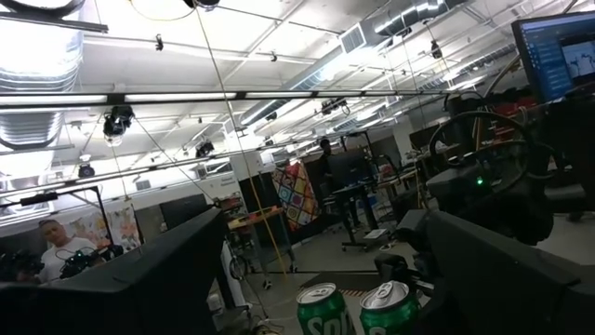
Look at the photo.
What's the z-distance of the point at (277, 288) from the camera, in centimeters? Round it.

386

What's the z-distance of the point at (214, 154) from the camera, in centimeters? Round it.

532

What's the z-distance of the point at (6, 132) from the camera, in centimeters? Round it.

310

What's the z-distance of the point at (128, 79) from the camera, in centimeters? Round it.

351

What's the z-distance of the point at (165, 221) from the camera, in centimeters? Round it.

298

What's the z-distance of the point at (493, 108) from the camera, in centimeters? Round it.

108

